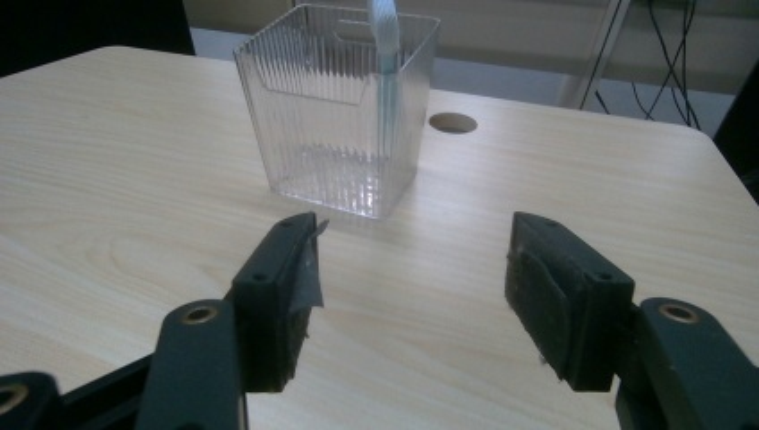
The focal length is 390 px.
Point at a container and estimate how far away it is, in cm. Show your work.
Location: (339, 135)
Edge pixels: (245, 95), (424, 120)
Size in the image = √((424 - 245)² + (120 - 95)²) = 181 px
Real size ≈ 12.3 cm
Distance = focal length × real size / size in the image = 390 × 12.3 / 181 = 26.5 cm
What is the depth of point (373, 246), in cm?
25.8
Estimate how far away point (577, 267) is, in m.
0.072
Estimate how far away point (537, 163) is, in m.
0.343
